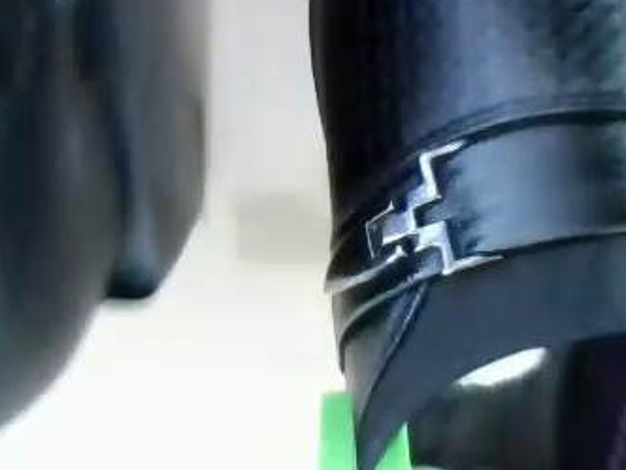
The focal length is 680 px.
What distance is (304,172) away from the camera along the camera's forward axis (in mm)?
257

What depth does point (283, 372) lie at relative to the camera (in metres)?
0.288

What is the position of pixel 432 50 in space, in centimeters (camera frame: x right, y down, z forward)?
(2.1, -3.2, 11.5)

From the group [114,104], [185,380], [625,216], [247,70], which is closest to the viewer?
[625,216]

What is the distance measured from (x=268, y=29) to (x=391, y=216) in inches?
5.75

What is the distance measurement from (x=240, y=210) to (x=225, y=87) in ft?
0.157

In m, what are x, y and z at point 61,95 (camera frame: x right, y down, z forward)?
(-0.056, -0.031, 0.142)

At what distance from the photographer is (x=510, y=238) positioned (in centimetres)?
10.6

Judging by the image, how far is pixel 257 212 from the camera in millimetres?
265

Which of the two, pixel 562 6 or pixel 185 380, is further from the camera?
pixel 185 380

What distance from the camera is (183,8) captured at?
0.789 feet

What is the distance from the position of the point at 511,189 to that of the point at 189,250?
7.26 inches

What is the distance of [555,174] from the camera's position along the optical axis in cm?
10.5

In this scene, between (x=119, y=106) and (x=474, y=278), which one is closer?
(x=474, y=278)

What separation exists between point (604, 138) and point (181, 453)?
25.8 cm

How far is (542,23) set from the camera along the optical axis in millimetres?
110

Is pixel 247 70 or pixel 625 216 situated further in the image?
pixel 247 70

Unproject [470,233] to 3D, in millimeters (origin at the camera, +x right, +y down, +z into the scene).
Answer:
(25, 0, 109)

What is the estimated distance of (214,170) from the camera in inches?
10.25

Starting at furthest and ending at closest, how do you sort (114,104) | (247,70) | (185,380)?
(185,380) → (247,70) → (114,104)

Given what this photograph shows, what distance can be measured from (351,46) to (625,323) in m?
0.071

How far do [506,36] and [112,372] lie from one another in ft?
0.790

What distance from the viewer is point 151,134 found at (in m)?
0.192
